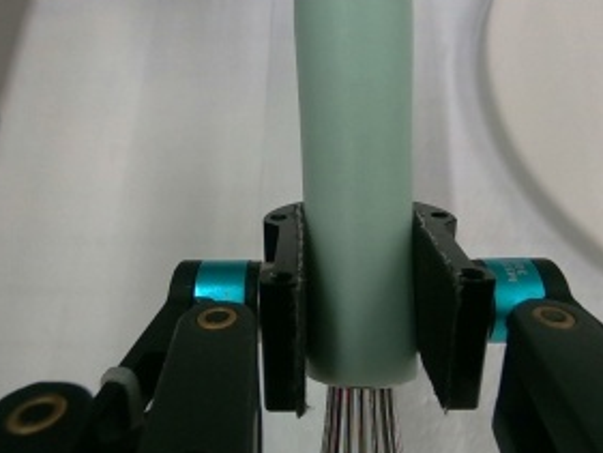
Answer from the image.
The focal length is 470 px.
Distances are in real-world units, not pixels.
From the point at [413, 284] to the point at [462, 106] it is 117 mm.
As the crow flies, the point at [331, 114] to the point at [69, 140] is 152 mm.
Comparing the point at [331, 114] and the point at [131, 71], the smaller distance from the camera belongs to the point at [331, 114].
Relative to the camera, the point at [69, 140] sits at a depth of 201 mm.
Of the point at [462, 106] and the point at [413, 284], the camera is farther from the point at [462, 106].
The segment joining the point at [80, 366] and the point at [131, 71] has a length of 128 mm.
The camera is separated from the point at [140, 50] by 215 mm.
